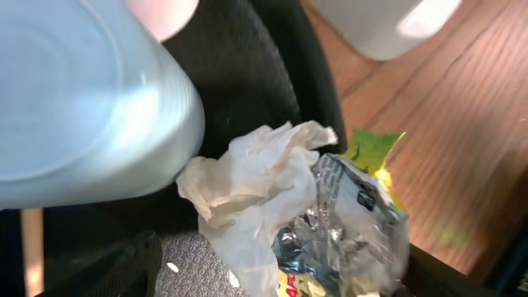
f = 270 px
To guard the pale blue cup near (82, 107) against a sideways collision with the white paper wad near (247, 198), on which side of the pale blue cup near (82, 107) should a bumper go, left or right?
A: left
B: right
B
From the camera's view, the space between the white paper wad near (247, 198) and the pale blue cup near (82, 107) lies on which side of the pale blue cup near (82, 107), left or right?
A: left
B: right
B
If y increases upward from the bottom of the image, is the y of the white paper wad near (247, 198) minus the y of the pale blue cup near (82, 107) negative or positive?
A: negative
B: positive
A
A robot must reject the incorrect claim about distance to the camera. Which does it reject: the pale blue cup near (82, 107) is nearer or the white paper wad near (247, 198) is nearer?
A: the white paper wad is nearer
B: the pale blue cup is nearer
A
